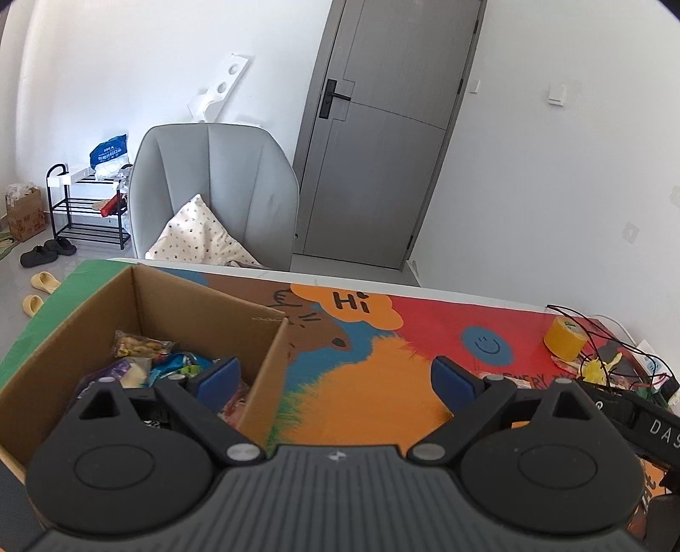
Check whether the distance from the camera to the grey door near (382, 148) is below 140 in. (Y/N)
Y

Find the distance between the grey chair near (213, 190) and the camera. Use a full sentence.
Seen from the camera, the grey chair near (213, 190) lies at a depth of 30.6 in.

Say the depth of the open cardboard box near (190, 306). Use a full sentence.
The scene depth at the open cardboard box near (190, 306) is 9.7 in.

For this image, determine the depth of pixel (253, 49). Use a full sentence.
In camera coordinates, pixel (253, 49) has a depth of 51.5 in.

